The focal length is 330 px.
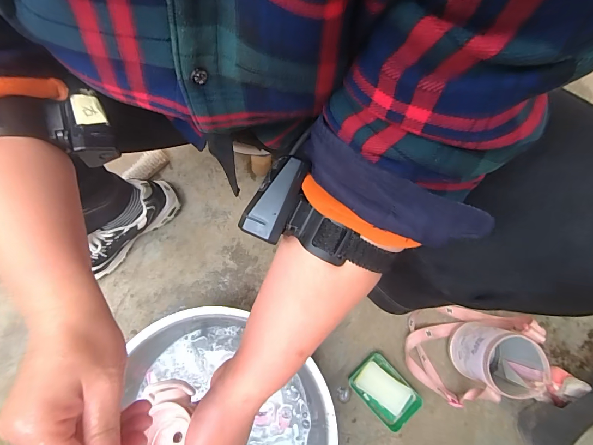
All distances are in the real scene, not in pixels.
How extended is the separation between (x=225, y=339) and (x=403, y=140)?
1.686ft

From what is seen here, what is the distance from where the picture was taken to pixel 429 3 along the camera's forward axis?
13.9 cm

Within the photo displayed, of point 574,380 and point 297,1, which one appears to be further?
point 574,380

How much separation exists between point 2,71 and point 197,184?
461 millimetres

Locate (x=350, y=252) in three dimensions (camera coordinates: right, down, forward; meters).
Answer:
(0.040, 0.022, 0.249)

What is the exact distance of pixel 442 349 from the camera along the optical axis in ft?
2.034

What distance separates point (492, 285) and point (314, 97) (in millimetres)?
192

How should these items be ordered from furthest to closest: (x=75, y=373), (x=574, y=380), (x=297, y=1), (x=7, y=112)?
(x=574, y=380) > (x=7, y=112) > (x=75, y=373) > (x=297, y=1)

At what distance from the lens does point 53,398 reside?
0.601ft

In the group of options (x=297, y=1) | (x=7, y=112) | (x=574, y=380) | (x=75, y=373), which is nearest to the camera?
(x=297, y=1)

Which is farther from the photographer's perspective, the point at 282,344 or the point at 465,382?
the point at 465,382

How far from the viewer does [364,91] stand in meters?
0.181

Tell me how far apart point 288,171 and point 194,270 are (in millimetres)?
460

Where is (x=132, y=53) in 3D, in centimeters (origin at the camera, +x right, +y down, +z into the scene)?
(-9.9, -10.1, 19.6)

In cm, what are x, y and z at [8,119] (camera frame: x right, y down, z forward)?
(-19.9, -7.1, 22.3)

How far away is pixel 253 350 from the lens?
272 mm

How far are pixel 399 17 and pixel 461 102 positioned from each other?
0.155ft

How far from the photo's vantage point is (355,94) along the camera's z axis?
189 millimetres

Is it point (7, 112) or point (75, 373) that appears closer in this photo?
point (75, 373)

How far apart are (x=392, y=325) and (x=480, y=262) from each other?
0.407 metres

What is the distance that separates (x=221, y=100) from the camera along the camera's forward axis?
8.93 inches

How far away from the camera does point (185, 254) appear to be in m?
0.656

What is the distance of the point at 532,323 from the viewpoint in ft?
1.718
